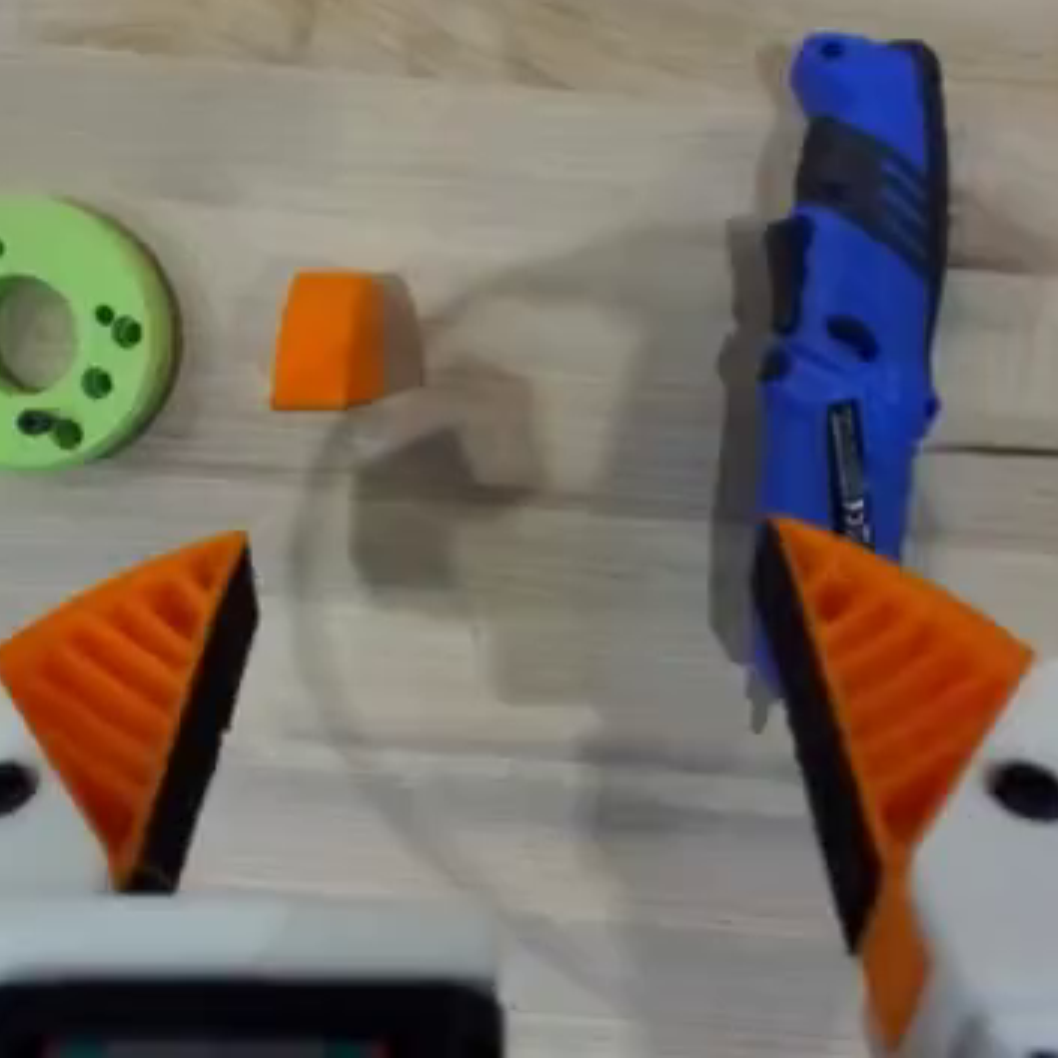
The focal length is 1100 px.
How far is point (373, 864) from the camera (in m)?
0.389
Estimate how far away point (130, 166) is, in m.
0.360
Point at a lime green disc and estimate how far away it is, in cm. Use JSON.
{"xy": [10, 238], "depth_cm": 34.5}
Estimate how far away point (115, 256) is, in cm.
34.5
